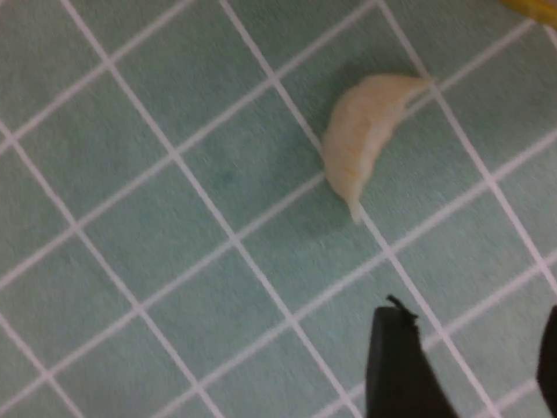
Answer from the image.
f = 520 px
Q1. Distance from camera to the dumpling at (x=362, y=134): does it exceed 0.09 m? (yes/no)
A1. yes

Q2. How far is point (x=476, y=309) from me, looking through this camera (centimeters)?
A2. 21.8

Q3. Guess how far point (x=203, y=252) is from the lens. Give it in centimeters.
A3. 21.2

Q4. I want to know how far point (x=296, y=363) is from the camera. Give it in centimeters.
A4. 22.0

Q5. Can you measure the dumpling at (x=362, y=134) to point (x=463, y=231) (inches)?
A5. 2.4

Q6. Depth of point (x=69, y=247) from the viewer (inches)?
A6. 8.3

